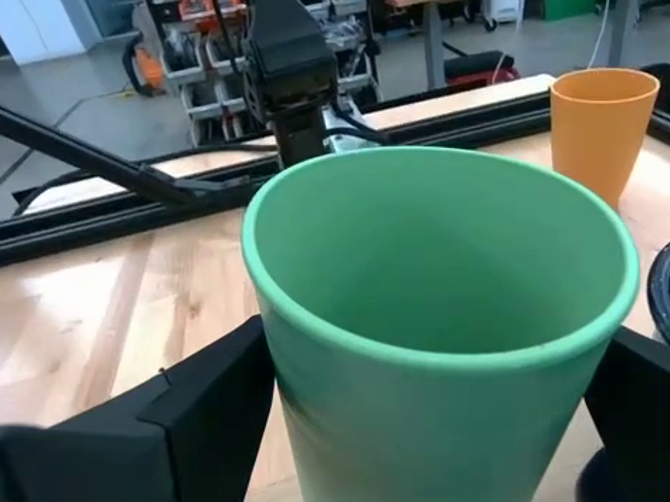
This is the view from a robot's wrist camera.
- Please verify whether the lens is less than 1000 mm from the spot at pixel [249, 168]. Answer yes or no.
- yes
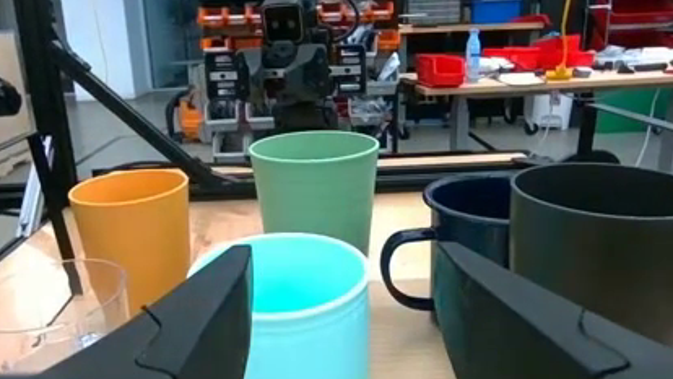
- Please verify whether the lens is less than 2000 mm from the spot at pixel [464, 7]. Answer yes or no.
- no
